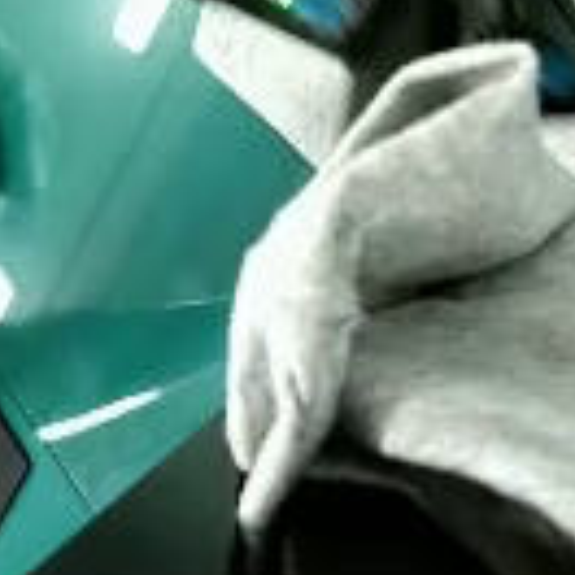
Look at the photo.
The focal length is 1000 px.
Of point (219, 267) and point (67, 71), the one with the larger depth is point (67, 71).
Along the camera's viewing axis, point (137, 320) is 59.5 centimeters out.
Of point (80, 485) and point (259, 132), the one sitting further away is point (80, 485).
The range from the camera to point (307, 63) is 50.9 centimeters.
